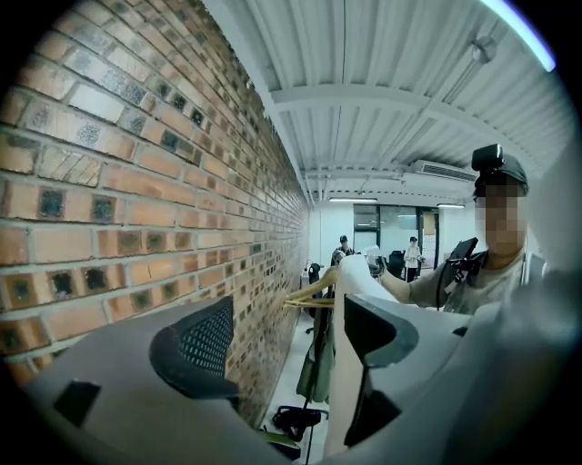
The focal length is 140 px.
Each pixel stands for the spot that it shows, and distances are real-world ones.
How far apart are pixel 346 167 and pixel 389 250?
3.319m

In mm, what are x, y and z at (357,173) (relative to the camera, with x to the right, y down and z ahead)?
(1260, -1047, 2270)

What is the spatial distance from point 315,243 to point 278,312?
3066mm

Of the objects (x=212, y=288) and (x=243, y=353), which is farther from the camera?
(x=243, y=353)

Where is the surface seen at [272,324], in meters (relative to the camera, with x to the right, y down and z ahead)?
(-0.131, 0.733, 0.943)

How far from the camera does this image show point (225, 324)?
0.228ft

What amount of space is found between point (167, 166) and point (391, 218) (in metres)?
5.227

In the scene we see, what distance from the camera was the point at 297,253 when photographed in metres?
2.045

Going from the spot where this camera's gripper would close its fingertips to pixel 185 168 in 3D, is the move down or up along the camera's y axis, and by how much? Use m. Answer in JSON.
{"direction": "up", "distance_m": 0.217}

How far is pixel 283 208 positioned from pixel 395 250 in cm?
455.5

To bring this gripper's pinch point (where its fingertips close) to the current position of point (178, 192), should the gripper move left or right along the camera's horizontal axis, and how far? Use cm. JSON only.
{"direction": "left", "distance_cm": 28.4}

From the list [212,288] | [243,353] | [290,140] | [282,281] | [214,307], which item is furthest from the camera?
[290,140]

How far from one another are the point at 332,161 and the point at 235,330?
2.606 m

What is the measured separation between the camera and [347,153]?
6.383 feet

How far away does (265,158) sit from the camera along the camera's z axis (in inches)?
32.17

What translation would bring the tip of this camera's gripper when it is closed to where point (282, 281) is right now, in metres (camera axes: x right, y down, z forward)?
(-0.072, 0.425, 1.119)

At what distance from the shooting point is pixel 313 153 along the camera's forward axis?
6.761 ft

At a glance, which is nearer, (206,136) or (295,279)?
(206,136)

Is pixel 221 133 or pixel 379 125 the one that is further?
pixel 379 125

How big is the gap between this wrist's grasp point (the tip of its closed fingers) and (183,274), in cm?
34.6

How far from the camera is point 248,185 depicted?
0.631m

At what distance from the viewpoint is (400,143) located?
1.444 m

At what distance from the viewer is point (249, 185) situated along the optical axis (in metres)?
0.641

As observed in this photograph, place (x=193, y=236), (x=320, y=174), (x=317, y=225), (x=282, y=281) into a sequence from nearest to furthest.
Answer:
(x=193, y=236) → (x=282, y=281) → (x=320, y=174) → (x=317, y=225)

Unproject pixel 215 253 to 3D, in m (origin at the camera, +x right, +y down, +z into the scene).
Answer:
(-0.245, 0.078, 0.426)

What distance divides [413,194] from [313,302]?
5.261 metres

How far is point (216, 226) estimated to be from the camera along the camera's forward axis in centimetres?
43.1
